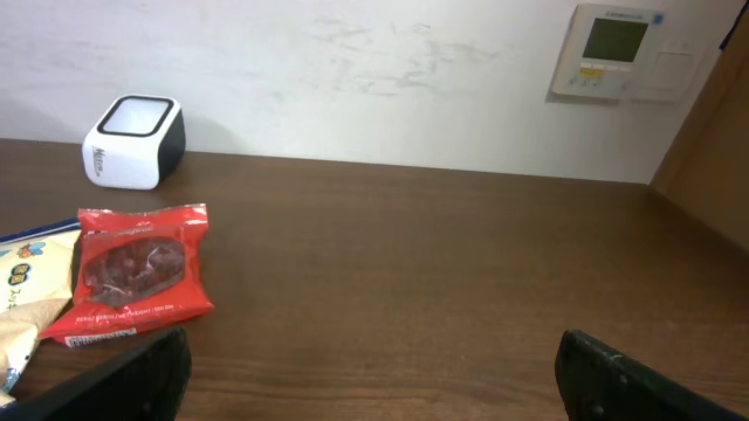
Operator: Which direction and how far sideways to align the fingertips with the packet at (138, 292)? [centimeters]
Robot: 18.1 cm to the left
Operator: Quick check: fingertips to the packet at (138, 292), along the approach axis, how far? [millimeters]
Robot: 166 mm
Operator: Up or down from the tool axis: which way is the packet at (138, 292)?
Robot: down
